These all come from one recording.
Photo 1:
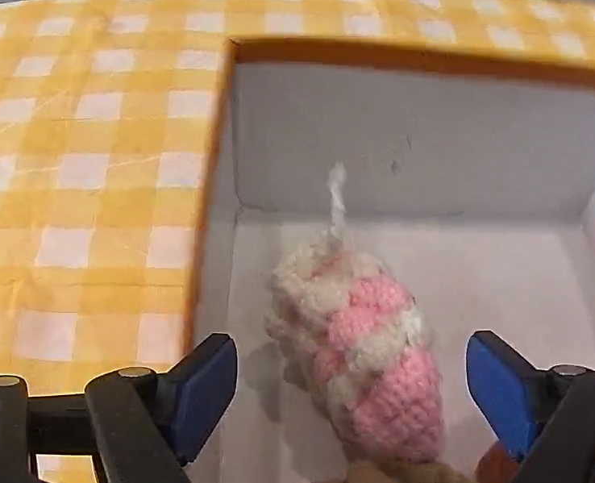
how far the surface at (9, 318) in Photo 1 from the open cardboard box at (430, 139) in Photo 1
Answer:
234 millimetres
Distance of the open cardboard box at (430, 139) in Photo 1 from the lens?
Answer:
291 millimetres
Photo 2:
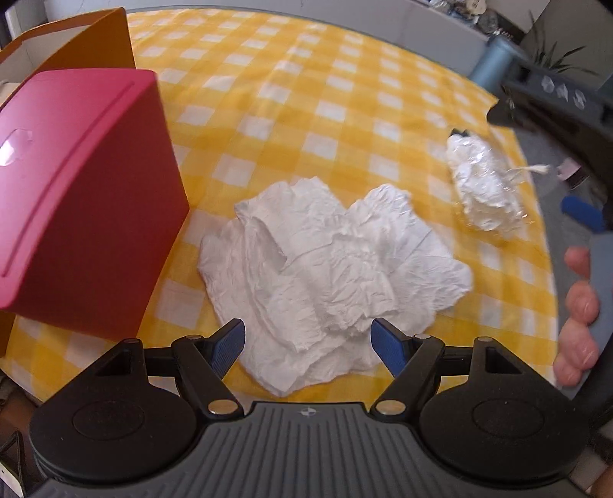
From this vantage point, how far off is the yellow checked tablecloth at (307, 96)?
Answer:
264 millimetres
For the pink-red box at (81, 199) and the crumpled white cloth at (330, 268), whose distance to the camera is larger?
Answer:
The crumpled white cloth
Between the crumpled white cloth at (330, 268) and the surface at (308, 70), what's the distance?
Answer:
249 millimetres
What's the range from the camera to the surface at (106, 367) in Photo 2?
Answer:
66 millimetres
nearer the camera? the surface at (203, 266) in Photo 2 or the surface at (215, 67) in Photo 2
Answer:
The surface at (203, 266) in Photo 2
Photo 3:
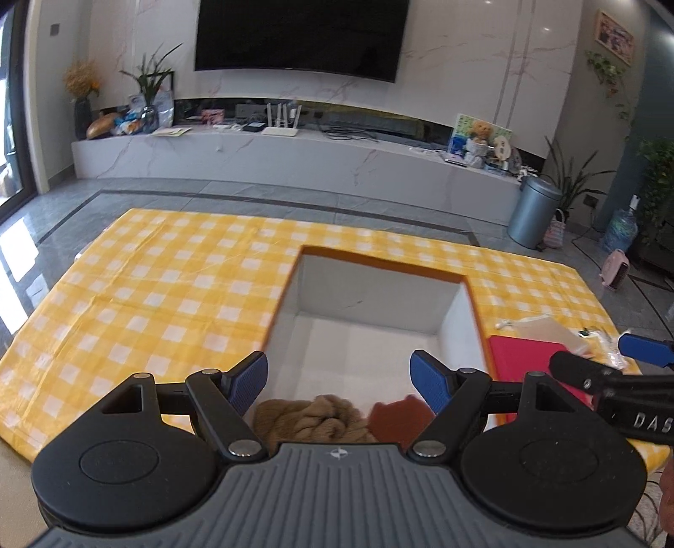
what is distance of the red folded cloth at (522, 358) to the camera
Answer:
271 millimetres
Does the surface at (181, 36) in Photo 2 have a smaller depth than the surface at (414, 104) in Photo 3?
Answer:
Yes
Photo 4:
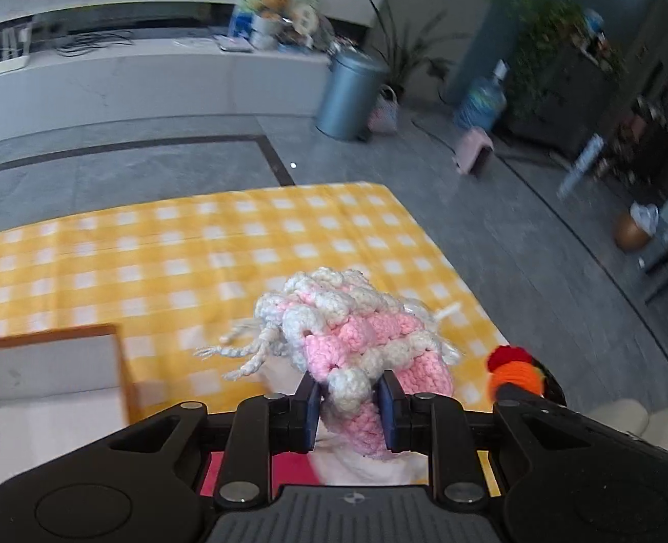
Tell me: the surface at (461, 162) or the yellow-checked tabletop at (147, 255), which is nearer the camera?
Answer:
The yellow-checked tabletop at (147, 255)
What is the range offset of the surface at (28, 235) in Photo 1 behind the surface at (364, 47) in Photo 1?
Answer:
65 millimetres
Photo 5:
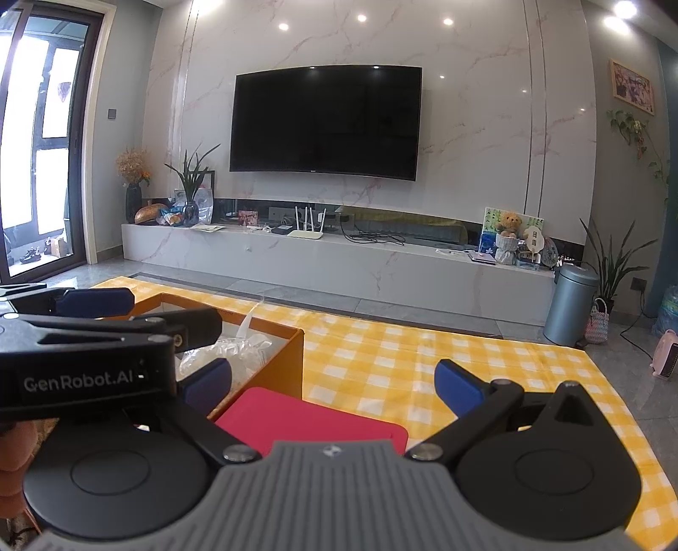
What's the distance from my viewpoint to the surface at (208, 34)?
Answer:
1757 millimetres
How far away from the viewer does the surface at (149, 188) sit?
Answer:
2293 millimetres
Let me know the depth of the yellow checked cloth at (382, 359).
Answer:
466 millimetres
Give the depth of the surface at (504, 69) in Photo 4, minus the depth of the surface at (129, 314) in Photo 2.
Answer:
1970 millimetres
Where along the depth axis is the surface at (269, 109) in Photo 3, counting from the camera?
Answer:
1653 millimetres
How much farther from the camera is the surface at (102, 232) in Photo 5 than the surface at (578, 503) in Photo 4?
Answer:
2107 millimetres
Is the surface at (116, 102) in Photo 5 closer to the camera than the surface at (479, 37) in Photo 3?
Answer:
No
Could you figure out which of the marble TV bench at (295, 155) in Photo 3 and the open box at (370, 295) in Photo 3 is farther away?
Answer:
The marble TV bench
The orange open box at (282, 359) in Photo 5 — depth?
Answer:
279 millimetres
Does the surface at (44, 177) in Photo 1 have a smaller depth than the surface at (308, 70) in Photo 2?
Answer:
No
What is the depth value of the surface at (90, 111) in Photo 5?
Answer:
1689 millimetres
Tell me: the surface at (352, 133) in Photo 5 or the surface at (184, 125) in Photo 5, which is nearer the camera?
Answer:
The surface at (352, 133) in Photo 5
